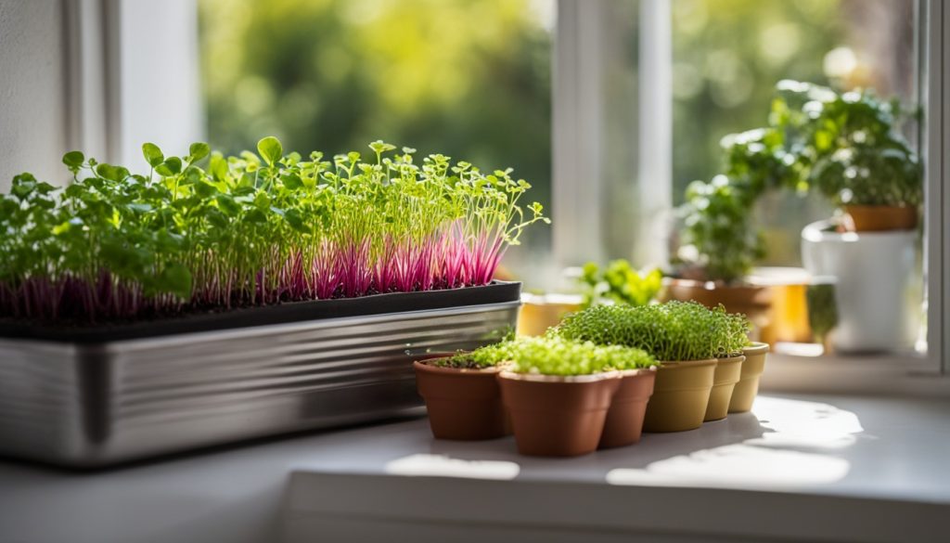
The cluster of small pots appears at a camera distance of 0.95 m.
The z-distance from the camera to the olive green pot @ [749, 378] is 1.10 m.
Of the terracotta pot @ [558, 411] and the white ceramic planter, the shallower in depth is the terracotta pot.
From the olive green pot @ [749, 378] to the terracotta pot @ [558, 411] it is 0.21 m.
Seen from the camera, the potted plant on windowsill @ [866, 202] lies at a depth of 1.22 m.
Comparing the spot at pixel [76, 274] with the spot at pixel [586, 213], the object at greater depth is the spot at pixel [586, 213].
